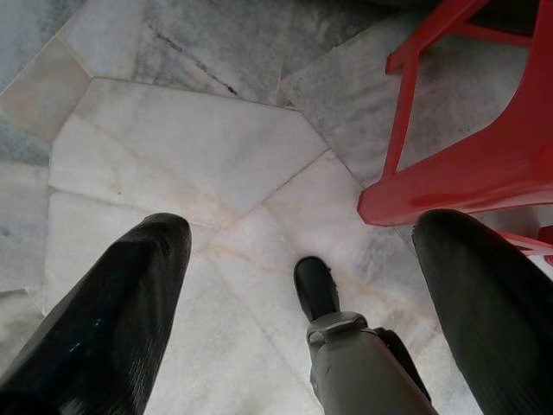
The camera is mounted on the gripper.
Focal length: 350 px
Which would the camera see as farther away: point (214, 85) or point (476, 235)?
Point (214, 85) is farther.
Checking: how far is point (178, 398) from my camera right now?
I'd estimate 656 millimetres.
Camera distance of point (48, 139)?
That's 685 millimetres.
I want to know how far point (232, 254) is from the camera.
Somewhere near 666 millimetres.
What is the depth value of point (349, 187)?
667 millimetres or so.
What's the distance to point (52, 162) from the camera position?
It's 682 millimetres away.
